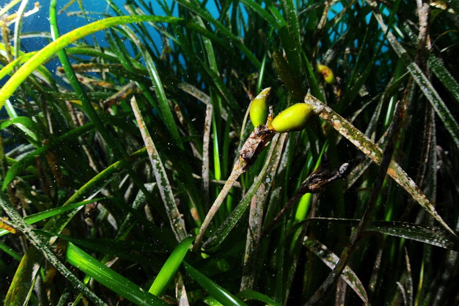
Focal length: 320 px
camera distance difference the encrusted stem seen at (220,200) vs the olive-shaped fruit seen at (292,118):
3 cm
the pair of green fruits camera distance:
12 cm
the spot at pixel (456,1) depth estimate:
19 cm
